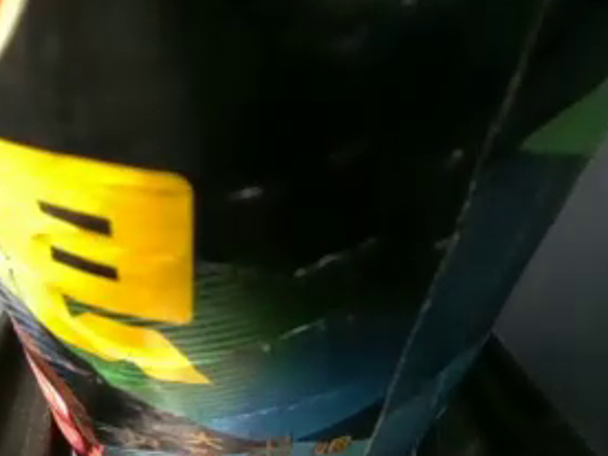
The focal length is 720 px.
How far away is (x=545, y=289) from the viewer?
0.247 m

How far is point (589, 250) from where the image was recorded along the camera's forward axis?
0.257 m

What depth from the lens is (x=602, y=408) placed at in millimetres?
228

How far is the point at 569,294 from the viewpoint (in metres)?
0.248
